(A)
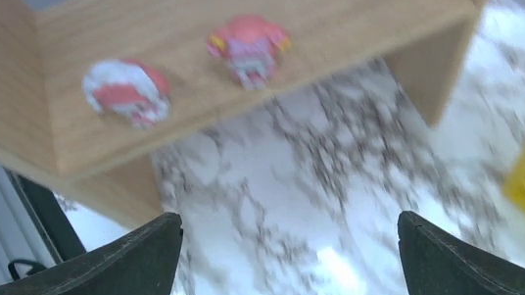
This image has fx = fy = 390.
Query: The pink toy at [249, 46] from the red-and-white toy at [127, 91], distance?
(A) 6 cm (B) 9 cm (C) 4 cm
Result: (B)
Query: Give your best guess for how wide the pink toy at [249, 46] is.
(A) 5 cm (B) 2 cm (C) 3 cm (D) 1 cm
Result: (A)
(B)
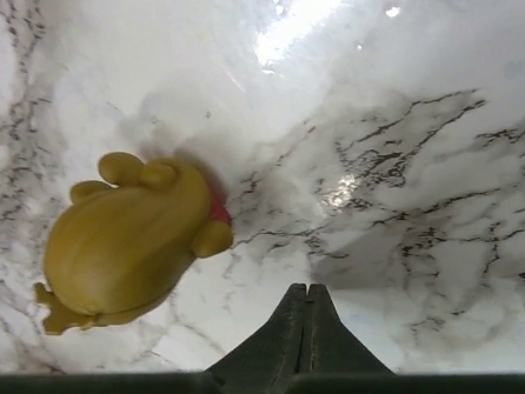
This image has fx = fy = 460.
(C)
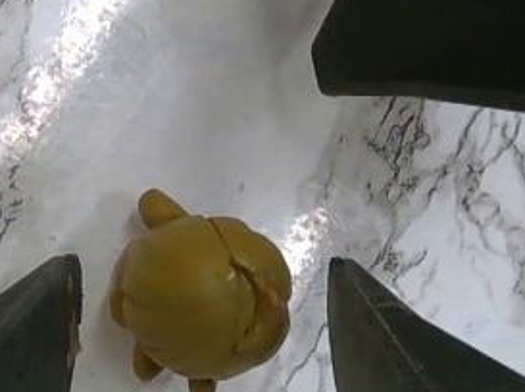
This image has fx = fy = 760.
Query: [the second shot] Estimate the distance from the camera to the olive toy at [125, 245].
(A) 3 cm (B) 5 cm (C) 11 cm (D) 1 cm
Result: (C)
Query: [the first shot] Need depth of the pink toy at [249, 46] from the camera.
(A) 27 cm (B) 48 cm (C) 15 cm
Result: (A)
